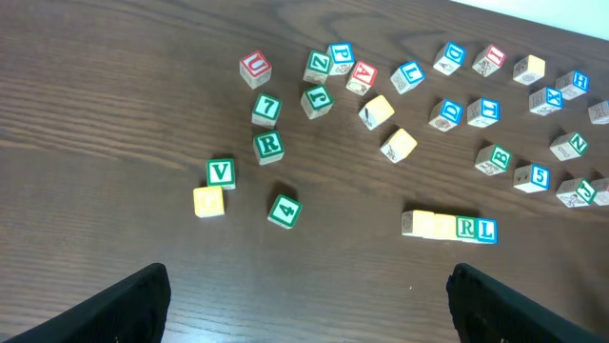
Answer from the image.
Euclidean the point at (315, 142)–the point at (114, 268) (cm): 28
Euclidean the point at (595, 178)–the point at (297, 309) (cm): 52
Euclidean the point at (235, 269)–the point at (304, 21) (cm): 36
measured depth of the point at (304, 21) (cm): 45
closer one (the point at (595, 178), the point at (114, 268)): point at (114, 268)
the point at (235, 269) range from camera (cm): 36
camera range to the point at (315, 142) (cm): 41
